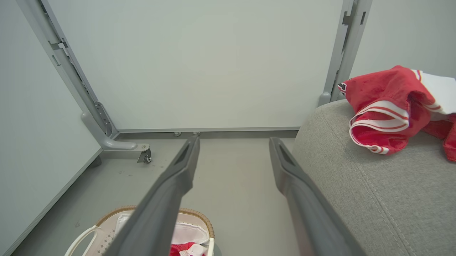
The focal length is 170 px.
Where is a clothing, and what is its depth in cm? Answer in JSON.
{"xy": [398, 96], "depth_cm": 20.8}
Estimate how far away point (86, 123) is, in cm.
66.7
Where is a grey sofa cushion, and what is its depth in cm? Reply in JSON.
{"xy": [390, 192], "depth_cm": 21.2}
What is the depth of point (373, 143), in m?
0.25
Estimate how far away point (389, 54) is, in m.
0.56
